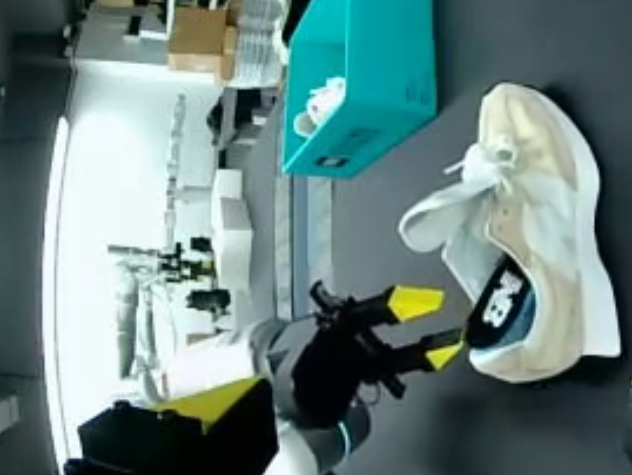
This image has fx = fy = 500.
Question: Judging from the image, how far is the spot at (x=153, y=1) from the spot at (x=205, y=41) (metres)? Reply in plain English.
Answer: Approximately 2.55 m.

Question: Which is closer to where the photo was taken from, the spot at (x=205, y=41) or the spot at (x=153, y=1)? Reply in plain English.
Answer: Going with the spot at (x=205, y=41).

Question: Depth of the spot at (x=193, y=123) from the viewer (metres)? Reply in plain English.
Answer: I'd estimate 4.72 m.

